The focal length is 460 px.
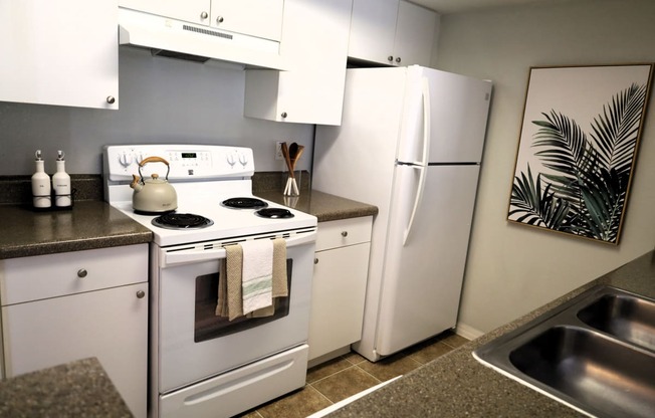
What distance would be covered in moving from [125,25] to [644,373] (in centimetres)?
203

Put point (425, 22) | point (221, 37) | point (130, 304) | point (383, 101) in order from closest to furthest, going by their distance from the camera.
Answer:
point (130, 304)
point (221, 37)
point (383, 101)
point (425, 22)

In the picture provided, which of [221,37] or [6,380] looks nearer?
[6,380]

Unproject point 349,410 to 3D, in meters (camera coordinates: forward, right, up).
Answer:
(0.81, 0.04, -0.35)

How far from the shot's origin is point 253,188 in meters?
2.76

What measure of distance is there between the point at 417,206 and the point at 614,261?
3.62 feet

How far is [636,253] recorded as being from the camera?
7.95 feet

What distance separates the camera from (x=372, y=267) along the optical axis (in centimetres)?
271

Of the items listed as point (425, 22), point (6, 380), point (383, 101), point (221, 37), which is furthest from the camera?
point (425, 22)

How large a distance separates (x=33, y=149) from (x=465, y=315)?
272 centimetres

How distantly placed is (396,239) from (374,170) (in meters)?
0.41

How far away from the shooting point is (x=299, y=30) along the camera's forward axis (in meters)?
2.38

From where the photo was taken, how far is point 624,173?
2.41 metres

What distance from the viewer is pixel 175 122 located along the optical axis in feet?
7.88

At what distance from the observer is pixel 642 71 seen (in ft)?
7.61

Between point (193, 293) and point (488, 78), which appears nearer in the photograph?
point (193, 293)

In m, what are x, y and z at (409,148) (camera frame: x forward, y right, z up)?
(2.46, 0.43, 0.32)

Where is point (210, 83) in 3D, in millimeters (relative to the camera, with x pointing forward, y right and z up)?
(2477, -627, 670)

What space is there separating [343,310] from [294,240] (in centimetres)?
75

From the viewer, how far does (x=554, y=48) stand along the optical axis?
2.64m

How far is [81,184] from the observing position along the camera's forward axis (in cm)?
214

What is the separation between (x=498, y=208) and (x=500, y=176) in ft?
0.67
